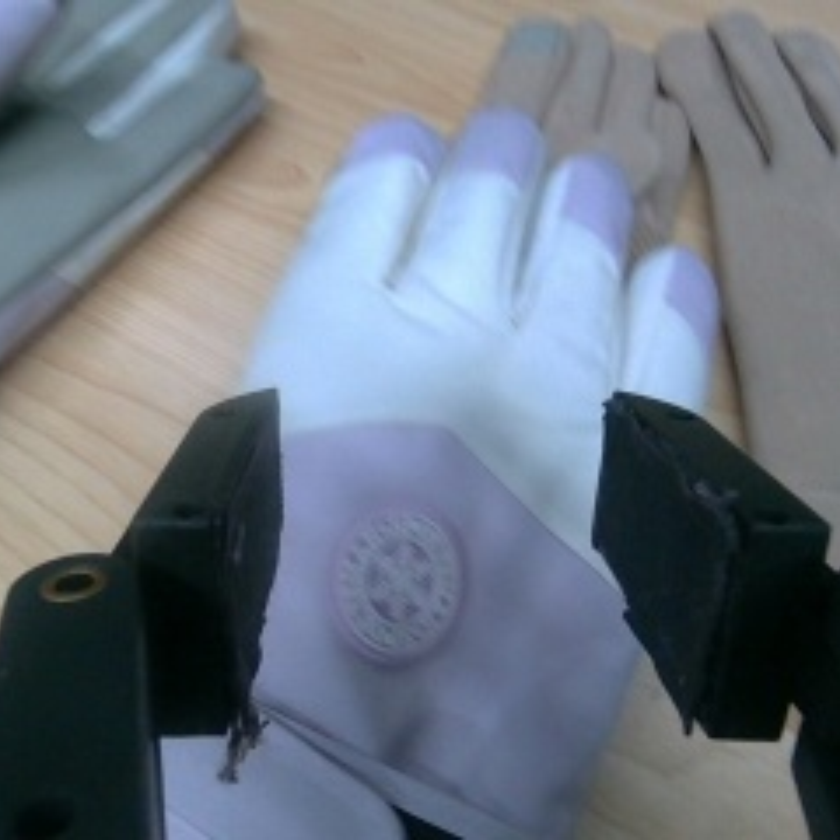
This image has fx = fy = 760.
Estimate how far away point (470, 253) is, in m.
0.176
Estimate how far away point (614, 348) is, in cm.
17.5
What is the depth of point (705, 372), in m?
0.182
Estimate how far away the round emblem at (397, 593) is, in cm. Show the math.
True span: about 2.8 cm
Opposite edges: (397, 512), (397, 659)
Span in the image = 659 - 512 = 147 px
Distance = focal length * true span / span in the image = 760 * 2.8 / 147 = 14.5 cm
